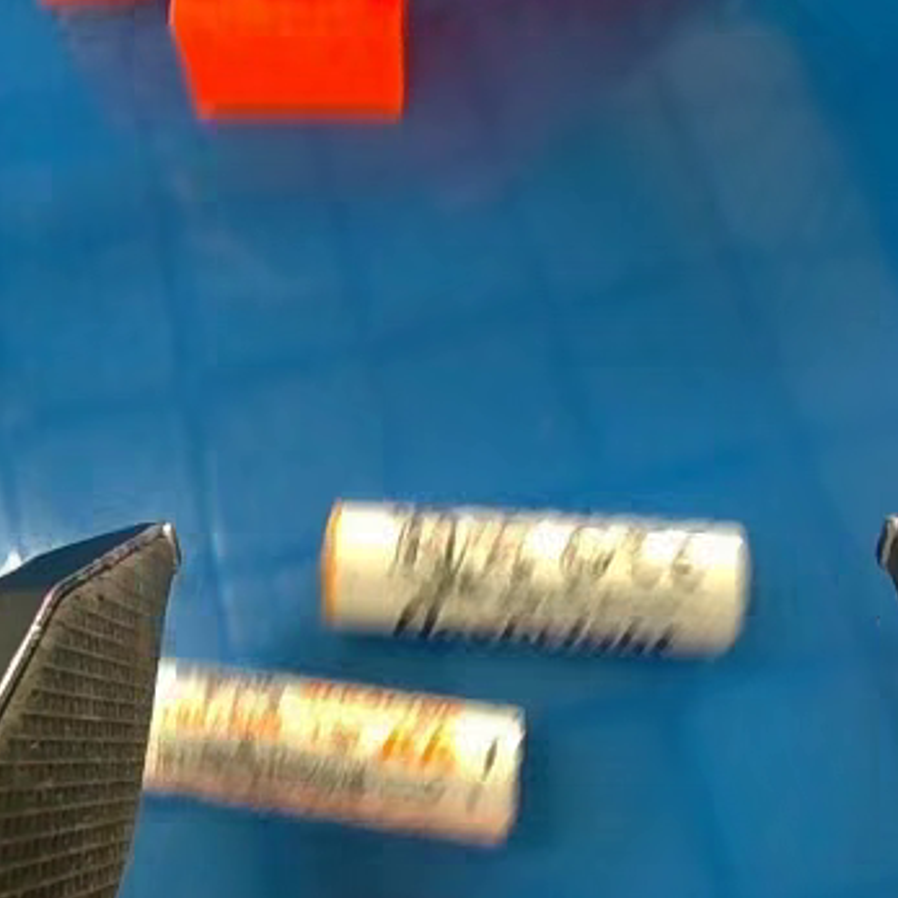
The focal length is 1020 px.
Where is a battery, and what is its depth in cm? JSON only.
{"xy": [547, 580], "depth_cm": 11.8}
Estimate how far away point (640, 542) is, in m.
0.12
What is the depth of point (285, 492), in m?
0.13
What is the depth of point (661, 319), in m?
0.14
